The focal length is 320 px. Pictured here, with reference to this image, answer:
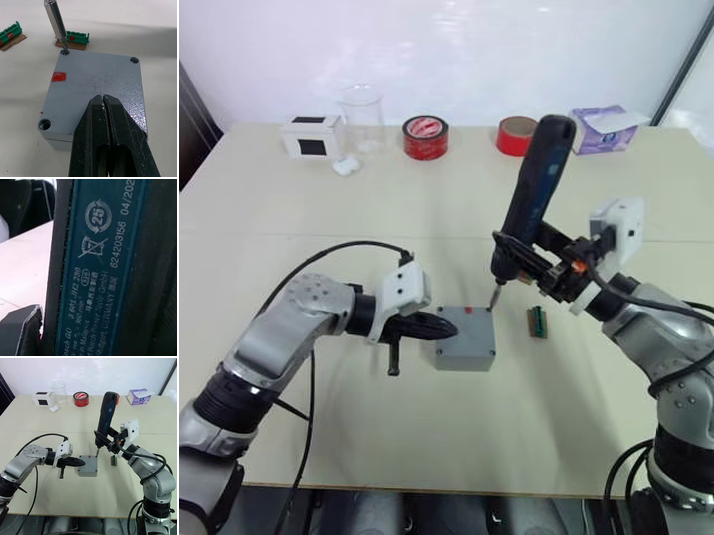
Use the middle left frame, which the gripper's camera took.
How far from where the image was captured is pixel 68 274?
66 millimetres

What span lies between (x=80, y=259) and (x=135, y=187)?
17 millimetres

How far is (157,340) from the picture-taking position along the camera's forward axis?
0.067 m

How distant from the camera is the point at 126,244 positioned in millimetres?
61

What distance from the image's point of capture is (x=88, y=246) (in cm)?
6.3

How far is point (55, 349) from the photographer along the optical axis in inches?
2.79

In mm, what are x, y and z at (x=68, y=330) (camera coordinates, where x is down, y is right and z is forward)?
(14, -4, 68)

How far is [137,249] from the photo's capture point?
6.1 cm

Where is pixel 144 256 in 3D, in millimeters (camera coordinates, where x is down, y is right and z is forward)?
(-2, 10, 61)

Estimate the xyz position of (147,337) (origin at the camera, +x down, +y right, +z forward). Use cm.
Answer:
(1.4, 1.2, 6.5)

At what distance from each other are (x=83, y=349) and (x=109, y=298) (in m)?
0.013

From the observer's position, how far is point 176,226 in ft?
0.201

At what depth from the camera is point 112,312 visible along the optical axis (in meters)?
0.064

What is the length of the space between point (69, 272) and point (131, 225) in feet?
0.050

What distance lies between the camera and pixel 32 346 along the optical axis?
0.248ft
